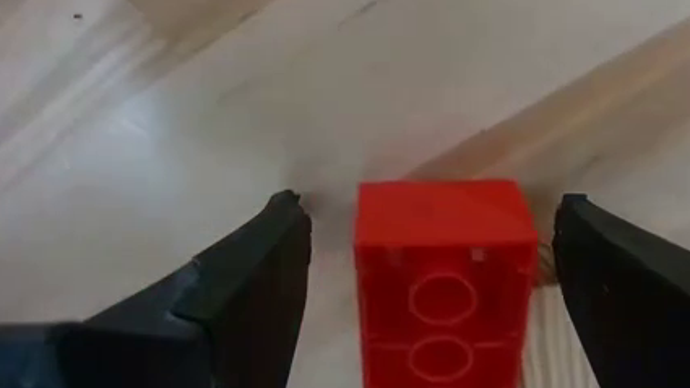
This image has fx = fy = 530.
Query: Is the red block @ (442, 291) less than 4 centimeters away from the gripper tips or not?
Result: yep
